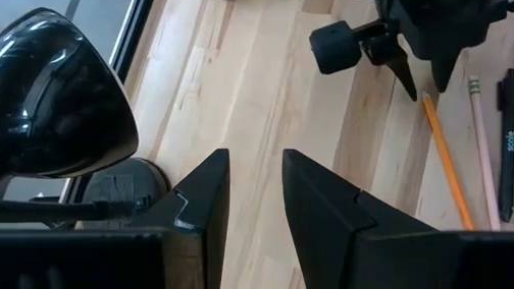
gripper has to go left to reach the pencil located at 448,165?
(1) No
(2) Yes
(1) No
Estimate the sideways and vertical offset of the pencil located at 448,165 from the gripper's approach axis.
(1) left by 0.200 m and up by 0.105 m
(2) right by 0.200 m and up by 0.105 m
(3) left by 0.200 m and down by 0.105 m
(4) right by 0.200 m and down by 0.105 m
(4) right by 0.200 m and down by 0.105 m
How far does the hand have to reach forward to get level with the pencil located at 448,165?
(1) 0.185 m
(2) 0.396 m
(1) 0.185 m
